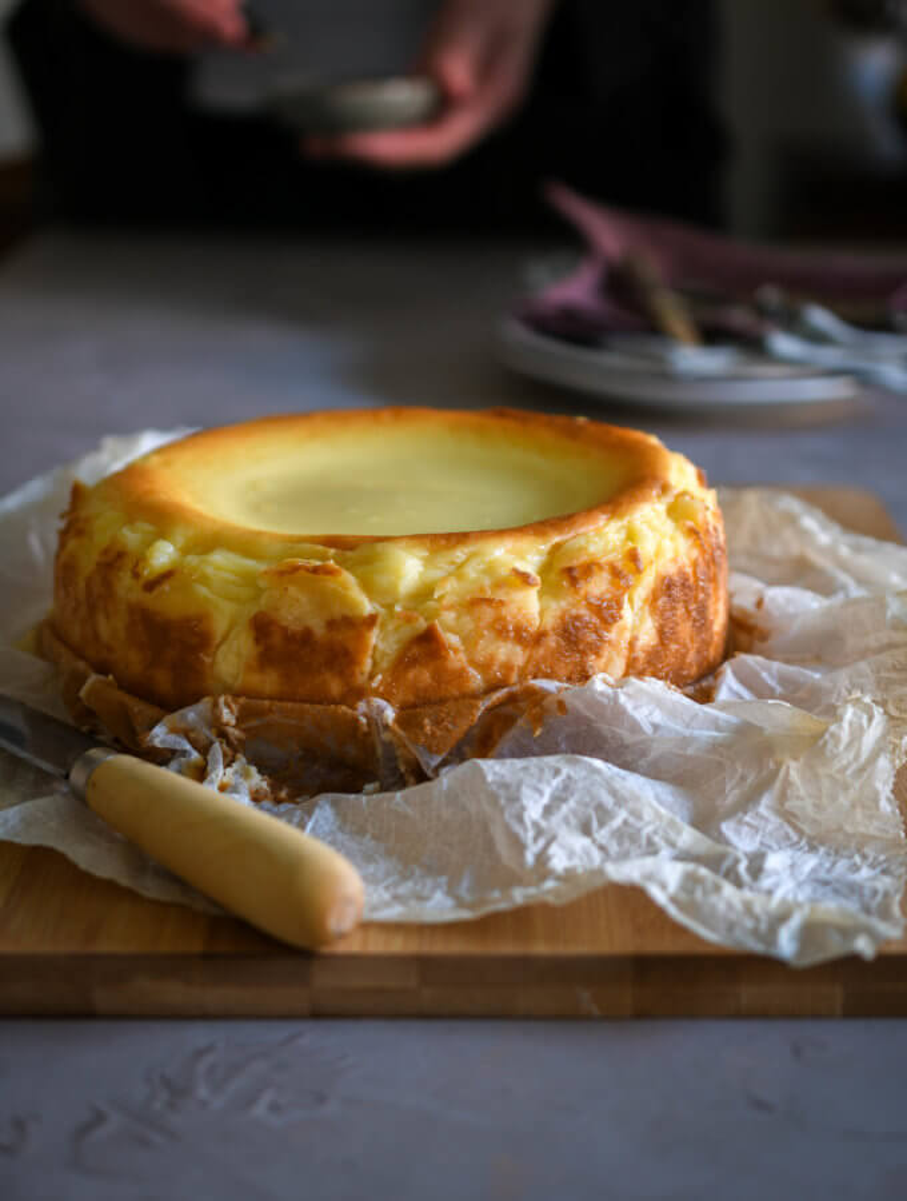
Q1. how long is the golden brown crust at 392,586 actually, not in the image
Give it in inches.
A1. 7.9

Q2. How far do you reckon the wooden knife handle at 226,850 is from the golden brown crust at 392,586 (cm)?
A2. 11.1

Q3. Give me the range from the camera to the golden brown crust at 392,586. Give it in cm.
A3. 67.1

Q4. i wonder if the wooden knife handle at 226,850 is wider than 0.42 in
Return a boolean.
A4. True

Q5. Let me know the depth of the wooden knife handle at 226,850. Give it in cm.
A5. 59.6

